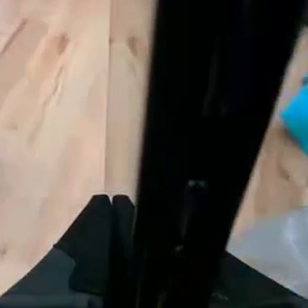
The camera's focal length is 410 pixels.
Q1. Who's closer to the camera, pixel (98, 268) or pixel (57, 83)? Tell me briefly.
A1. Pixel (98, 268).

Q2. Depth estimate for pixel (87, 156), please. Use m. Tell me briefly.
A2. I'd say 0.451 m.

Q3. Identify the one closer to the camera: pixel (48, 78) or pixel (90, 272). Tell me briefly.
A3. That would be pixel (90, 272).

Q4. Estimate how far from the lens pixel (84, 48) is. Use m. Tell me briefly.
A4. Approximately 0.558 m.

